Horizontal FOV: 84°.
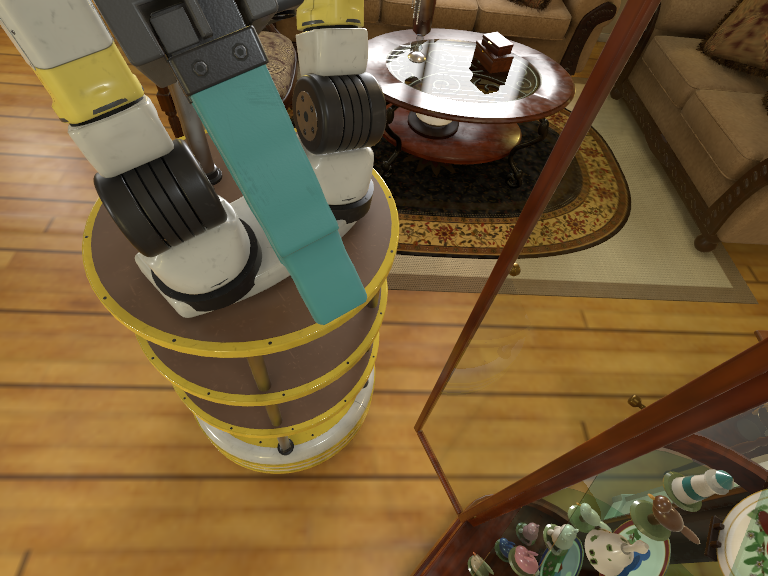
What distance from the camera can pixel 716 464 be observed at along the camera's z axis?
0.722 m

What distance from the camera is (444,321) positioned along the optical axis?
5.870ft

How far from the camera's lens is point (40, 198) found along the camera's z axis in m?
1.959

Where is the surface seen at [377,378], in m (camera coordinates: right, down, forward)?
(-0.024, 0.341, 1.617)

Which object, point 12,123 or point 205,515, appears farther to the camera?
point 12,123

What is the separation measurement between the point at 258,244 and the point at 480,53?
184.5 cm

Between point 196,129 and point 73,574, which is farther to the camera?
point 73,574

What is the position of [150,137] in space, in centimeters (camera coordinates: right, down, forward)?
(-26.8, -17.2, 49.2)

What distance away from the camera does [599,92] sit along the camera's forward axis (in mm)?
425

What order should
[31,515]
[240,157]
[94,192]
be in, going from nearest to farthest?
[240,157] < [31,515] < [94,192]

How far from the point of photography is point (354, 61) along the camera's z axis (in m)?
0.659

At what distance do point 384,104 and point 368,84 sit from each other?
0.126 ft

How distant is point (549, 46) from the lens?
105.35 inches

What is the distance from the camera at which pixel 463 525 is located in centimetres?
123.8

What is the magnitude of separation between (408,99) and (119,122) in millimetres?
1565

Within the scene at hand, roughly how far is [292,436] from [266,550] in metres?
0.348

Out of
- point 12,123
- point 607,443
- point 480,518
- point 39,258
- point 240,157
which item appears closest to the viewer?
point 240,157

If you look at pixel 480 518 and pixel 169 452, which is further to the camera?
pixel 169 452

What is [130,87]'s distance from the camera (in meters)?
0.465

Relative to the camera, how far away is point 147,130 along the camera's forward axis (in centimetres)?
48.6

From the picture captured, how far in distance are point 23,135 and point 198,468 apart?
6.563ft

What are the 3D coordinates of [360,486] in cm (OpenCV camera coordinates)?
(-7.7, 64.7, 139.9)

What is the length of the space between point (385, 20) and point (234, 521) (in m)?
2.609
